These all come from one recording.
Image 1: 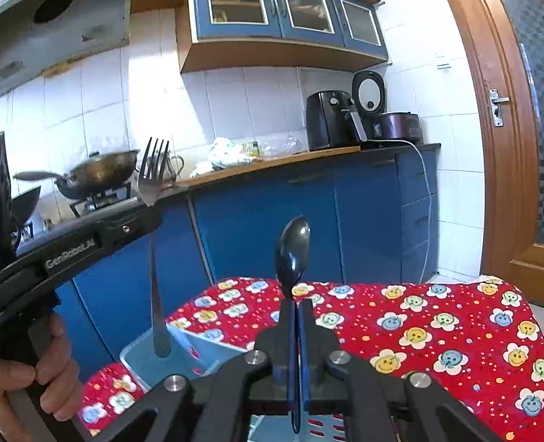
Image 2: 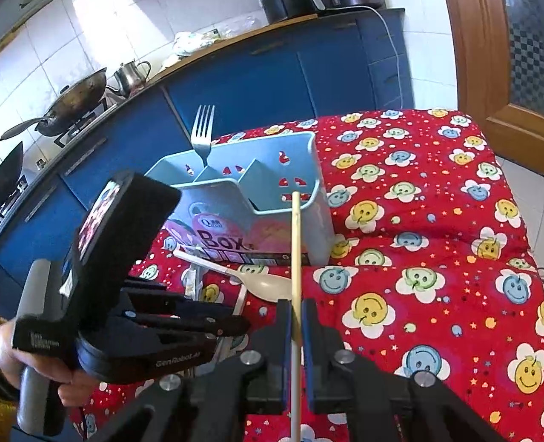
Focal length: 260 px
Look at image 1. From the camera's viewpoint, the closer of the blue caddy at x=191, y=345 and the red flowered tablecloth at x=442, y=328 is the blue caddy.
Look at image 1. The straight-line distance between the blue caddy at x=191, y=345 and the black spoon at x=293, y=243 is 15 centimetres.
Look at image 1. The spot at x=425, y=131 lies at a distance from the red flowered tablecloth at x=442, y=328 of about 129 centimetres.
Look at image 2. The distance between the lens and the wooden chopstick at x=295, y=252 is 13 centimetres.
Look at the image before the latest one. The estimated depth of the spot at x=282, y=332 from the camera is 9 centimetres.
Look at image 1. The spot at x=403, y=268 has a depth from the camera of 115 centimetres.
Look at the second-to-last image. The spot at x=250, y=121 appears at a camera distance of 123 centimetres.
